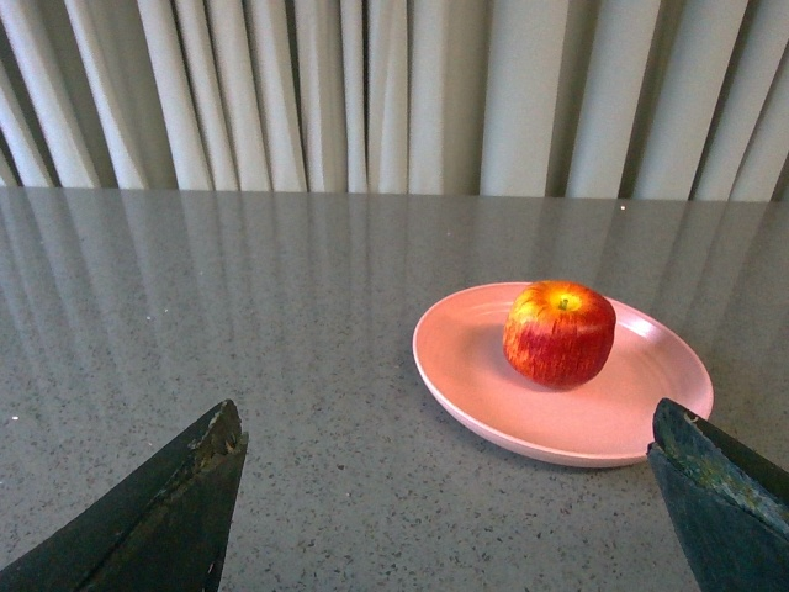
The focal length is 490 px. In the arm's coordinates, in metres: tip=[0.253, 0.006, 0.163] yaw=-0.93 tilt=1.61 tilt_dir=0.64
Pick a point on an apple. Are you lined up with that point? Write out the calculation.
Apple: at (560, 326)
Spot straight below the gripper: below the image
Offset right in the image ≈ 0.096 m
Offset up in the image ≈ 0.180 m
Image right, in the arm's axes = (cos(yaw), sin(yaw)) = (cos(-0.93), sin(-0.93)) = (0.598, -0.802)
Image up, in the arm's axes = (-sin(yaw), cos(yaw)) = (0.802, 0.598)
Move = offset right × image right + offset up × image up = 0.096 × (0.598, -0.802) + 0.180 × (0.802, 0.598) = (0.202, 0.031) m
Target = tip + move = (0.253, 0.006) + (0.202, 0.031) = (0.455, 0.037) m
Length of the move = √(0.202² + 0.031²) = 0.204 m
Lined up (within 0.02 m)? 0.204 ≥ 0.02, so no
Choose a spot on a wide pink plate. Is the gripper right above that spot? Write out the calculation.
Wide pink plate: at (596, 424)
Spot straight below the gripper: below the image
Offset right in the image ≈ 0.124 m
Offset up in the image ≈ 0.160 m
Image right, in the arm's axes = (cos(yaw), sin(yaw)) = (cos(-0.93), sin(-0.93)) = (0.598, -0.802)
Image up, in the arm's axes = (-sin(yaw), cos(yaw)) = (0.802, 0.598)
Move = offset right × image right + offset up × image up = 0.124 × (0.598, -0.802) + 0.160 × (0.802, 0.598) = (0.202, -0.004) m
Target = tip + move = (0.253, 0.006) + (0.202, -0.004) = (0.455, 0.002) m
Length of the move = √(0.202² + (-0.004)²) = 0.202 m
Lined up (within 0.02 m)? 0.202 ≥ 0.02, so no
